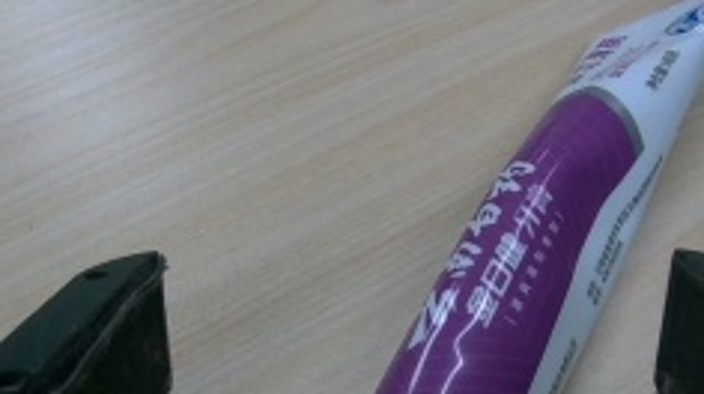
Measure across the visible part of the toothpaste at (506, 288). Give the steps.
Physical size ≈ 3.4 cm
Edges: (448, 259), (592, 333)
Apparent size = √((592 − 448)² + (333 − 259)²) = 162 px
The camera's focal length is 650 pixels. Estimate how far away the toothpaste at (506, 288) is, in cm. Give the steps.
Depth = focal length × physical size ÷ apparent size = 650 × 3.4 ÷ 162 = 13.6 cm
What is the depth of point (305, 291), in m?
0.159
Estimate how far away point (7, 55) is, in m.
0.225
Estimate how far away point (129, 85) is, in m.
0.211
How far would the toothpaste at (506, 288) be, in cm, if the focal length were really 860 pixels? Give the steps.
Depth = focal length × physical size ÷ apparent size = 860 × 3.4 ÷ 162 = 18.0 cm
